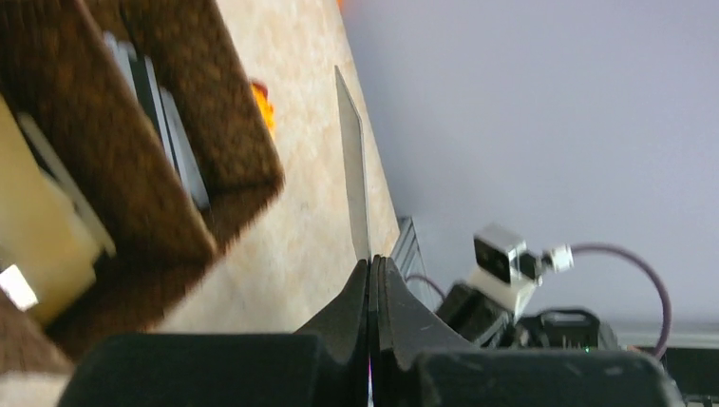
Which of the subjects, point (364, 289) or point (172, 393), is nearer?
point (172, 393)

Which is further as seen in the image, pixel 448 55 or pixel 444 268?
pixel 444 268

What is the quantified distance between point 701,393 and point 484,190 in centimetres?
65.3

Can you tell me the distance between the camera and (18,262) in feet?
0.667

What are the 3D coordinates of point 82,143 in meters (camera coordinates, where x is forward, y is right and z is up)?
(0.227, -0.150, 0.032)

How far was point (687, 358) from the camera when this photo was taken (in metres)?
0.839

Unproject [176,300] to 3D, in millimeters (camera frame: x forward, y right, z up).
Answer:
(215, -95, -50)

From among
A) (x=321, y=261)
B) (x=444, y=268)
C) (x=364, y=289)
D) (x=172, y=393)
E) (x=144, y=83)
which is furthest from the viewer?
(x=444, y=268)

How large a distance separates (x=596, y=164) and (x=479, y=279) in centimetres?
42.4

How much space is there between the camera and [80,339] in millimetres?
204

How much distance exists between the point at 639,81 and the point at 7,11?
27.27 inches

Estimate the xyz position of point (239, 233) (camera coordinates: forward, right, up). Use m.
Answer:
(0.266, -0.076, -0.019)

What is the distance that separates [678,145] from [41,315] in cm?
76.9

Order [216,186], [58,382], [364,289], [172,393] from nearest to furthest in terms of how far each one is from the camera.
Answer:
1. [172,393]
2. [364,289]
3. [58,382]
4. [216,186]

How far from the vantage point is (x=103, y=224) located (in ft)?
0.835

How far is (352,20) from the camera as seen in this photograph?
68.0cm

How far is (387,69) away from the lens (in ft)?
2.293

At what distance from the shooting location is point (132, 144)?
0.218 m

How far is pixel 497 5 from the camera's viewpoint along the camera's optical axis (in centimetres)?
60.0

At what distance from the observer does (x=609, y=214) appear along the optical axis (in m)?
0.686

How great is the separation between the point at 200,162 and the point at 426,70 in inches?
17.97

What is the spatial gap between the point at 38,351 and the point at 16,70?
0.472 feet

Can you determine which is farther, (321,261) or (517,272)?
(321,261)
